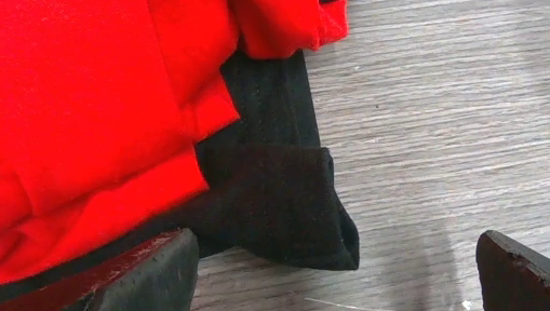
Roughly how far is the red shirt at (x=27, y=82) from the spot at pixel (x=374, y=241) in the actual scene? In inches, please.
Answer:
4.7 inches
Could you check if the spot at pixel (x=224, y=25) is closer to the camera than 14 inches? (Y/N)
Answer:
Y
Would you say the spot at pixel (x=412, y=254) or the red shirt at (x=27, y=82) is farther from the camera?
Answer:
The spot at pixel (x=412, y=254)
